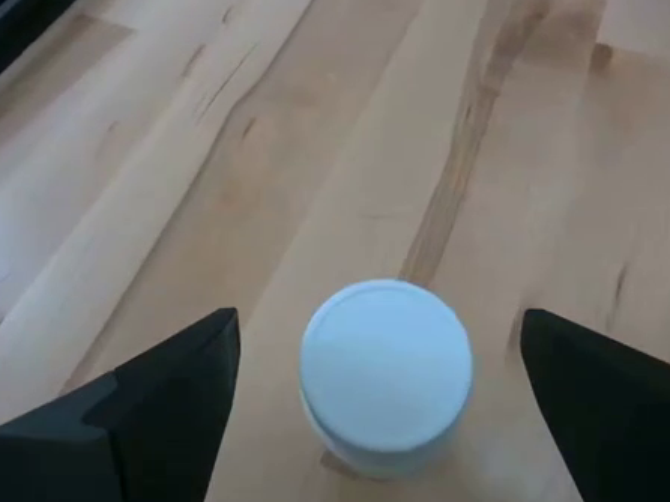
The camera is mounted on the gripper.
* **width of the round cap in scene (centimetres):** 4
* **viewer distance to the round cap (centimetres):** 10
